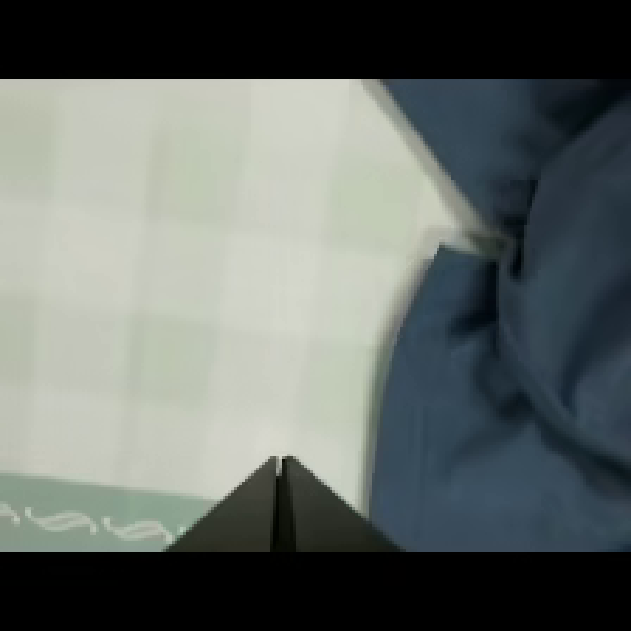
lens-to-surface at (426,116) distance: 288 mm
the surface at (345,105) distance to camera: 289 mm
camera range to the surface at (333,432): 310 mm
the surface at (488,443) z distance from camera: 310 mm
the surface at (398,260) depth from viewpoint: 301 mm
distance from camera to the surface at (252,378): 305 mm
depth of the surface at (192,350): 302 mm
